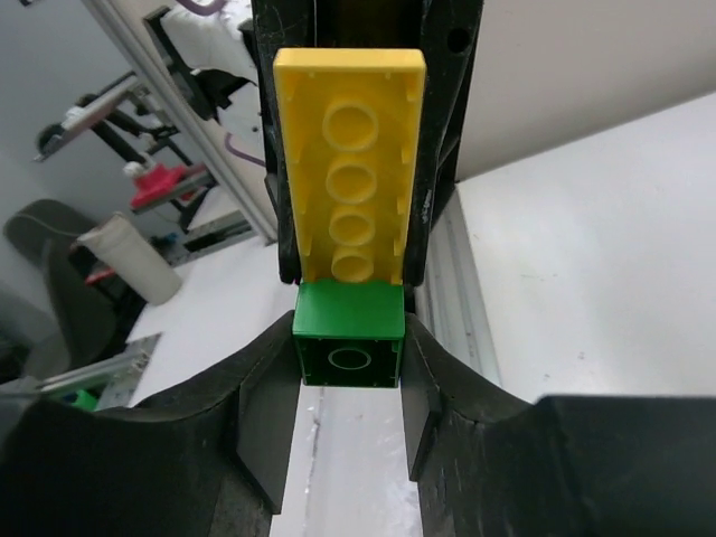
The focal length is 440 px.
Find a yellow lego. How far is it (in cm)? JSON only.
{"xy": [349, 101], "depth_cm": 9.4}
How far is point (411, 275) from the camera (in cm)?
13.5
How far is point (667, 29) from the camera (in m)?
0.644
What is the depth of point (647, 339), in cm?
42.2
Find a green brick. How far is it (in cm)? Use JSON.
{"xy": [349, 324], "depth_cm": 12.3}
